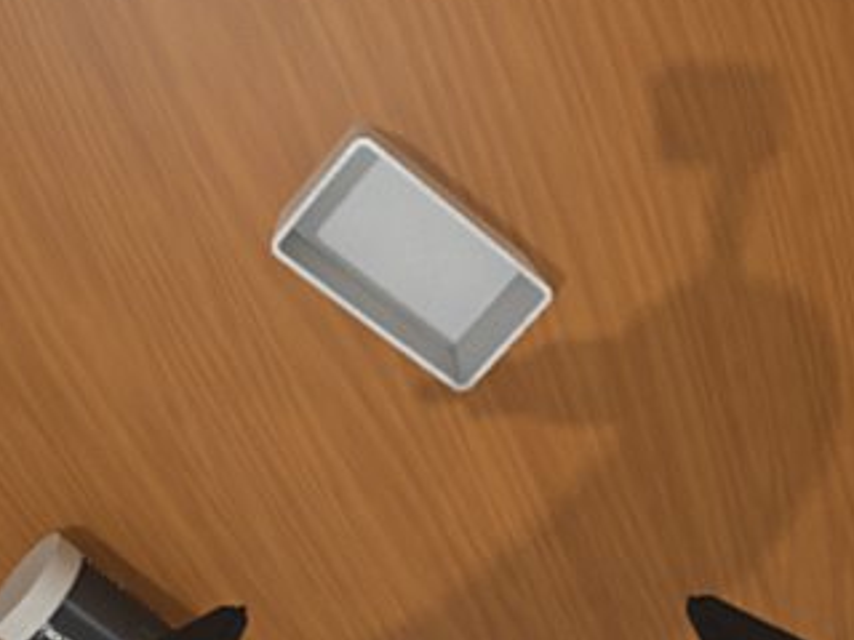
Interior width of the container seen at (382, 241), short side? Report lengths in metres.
0.05 meters

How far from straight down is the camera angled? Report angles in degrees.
23°

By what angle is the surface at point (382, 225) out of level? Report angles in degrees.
0°

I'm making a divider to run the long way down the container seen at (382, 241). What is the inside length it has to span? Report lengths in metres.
0.09 meters

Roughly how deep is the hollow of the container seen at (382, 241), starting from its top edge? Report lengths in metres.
0.04 meters

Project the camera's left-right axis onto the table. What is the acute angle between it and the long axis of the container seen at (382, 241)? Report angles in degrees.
41°

